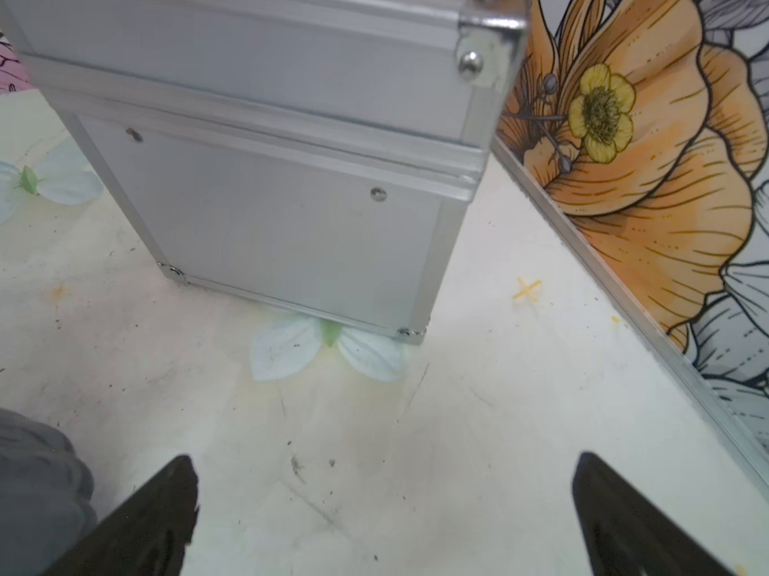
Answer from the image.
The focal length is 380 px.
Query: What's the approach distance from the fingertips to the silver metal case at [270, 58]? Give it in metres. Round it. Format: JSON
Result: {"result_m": 0.05}
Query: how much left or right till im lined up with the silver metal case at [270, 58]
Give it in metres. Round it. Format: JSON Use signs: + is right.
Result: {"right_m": -0.03}
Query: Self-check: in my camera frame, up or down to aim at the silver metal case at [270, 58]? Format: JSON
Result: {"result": "up"}
